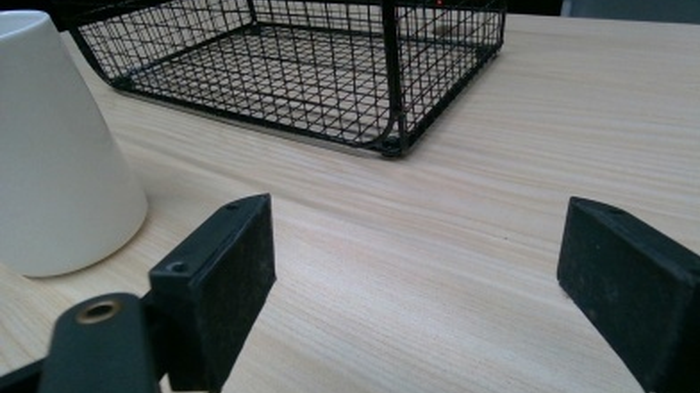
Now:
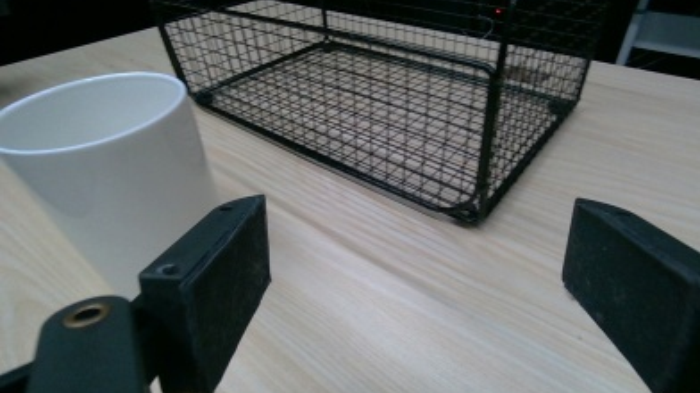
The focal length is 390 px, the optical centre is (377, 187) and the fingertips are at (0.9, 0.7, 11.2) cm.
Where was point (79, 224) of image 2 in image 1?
out of view
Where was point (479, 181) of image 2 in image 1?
[392, 114]
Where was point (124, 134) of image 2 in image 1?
out of view
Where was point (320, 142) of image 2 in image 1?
[242, 105]
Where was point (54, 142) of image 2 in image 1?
out of view
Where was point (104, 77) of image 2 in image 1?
out of view
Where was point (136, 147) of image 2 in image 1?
out of view
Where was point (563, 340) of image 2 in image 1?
[488, 242]
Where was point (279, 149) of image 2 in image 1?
[201, 118]
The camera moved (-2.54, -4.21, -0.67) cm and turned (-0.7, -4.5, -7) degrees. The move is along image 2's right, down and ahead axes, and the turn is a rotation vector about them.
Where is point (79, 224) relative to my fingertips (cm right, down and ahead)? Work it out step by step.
In image 1: out of view, so can't triangulate
Depth ≈ 15.5 cm
Right of the camera ≈ -12.0 cm
Down from the camera ≈ 1.5 cm
From the fingertips = (right, down, depth) - fingertips = (-12.0, 1.5, 15.5) - (0.9, 0.7, 11.2) = (-12.9, 0.8, 4.3) cm
Would closing now pinch that exact spot? no
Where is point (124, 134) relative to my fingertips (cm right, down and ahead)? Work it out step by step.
In image 1: out of view, so can't triangulate
Depth ≈ 13.9 cm
Right of the camera = (x - centre x) * depth / focal length = (124 - 377) * 13.9 / 390 = -9.0 cm
Down from the camera = (y - centre y) * depth / focal length = (134 - 187) * 13.9 / 390 = -1.9 cm
From the fingertips = (right, down, depth) - fingertips = (-9.0, -1.9, 13.9) - (0.9, 0.7, 11.2) = (-9.9, -2.6, 2.7) cm
Would closing now pinch that exact spot? no
